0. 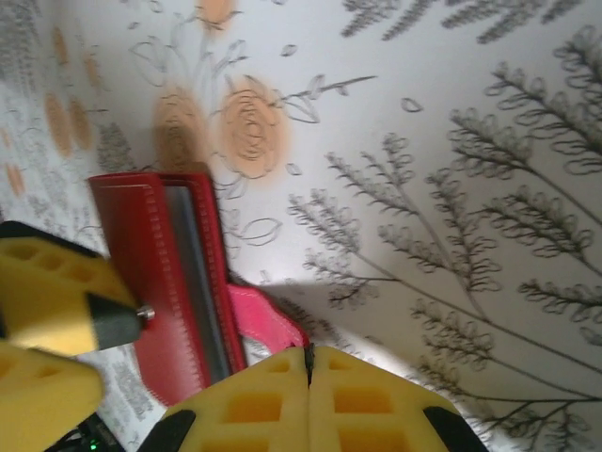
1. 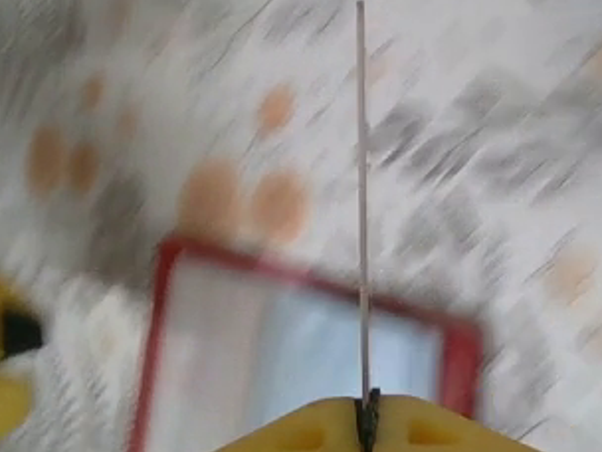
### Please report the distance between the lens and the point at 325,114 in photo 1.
About 28.1 centimetres.

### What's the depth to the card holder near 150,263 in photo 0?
About 13.2 centimetres.

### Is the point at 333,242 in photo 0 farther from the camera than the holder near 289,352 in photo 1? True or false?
False.

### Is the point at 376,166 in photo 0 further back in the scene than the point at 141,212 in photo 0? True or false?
False.

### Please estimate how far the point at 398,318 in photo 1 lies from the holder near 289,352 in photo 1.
About 5.2 centimetres.

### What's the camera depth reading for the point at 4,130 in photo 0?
About 34.3 centimetres.

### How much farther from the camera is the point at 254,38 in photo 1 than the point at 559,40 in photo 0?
25.6 centimetres.

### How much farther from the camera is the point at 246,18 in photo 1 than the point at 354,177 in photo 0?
22.7 centimetres.

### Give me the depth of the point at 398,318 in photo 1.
About 25.3 centimetres.

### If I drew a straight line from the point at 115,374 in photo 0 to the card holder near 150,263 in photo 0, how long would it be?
About 23.5 centimetres.

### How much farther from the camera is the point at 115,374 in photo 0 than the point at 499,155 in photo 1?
8.1 centimetres.

